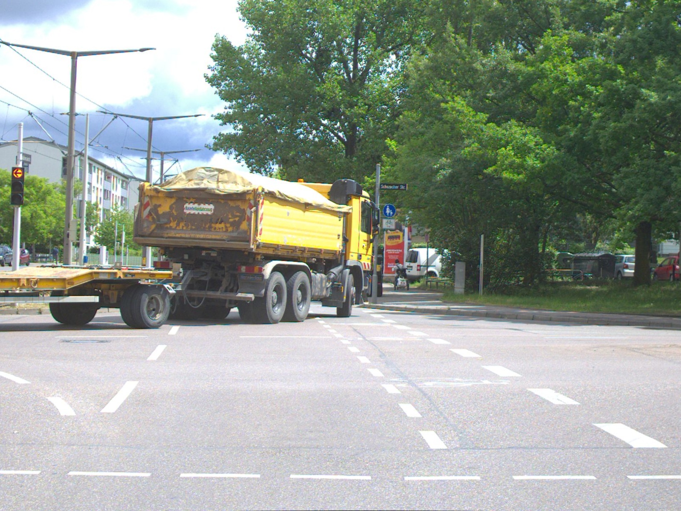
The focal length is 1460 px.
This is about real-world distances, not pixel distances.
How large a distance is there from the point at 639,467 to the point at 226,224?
19060 millimetres

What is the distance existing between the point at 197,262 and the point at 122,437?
1814cm

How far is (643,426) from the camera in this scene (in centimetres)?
1207

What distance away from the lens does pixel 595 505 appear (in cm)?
844

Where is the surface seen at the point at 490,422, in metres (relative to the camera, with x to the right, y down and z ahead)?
(1.28, 1.41, 12.41)

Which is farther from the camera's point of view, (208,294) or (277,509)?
(208,294)

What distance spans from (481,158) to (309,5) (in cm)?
3868

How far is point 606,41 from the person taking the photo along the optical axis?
146 ft

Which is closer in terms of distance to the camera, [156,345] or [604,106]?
[156,345]

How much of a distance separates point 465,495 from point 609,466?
1.50 meters

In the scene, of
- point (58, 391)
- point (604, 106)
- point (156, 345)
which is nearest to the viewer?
point (58, 391)

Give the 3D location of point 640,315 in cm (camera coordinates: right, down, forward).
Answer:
(740, 147, 3596)

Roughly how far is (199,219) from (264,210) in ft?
4.60

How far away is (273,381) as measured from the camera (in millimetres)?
15770

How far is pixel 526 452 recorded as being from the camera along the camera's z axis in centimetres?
1051

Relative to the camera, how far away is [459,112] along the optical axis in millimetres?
52476

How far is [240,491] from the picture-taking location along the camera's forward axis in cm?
875

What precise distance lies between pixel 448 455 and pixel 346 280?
22656 mm

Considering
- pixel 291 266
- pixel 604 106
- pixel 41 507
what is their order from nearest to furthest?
pixel 41 507
pixel 291 266
pixel 604 106

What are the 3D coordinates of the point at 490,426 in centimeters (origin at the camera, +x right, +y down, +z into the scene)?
(124, 140, 1205)

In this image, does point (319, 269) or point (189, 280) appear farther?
point (319, 269)

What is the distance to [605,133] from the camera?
40.5m

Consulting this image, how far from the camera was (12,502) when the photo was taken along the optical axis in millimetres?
8247
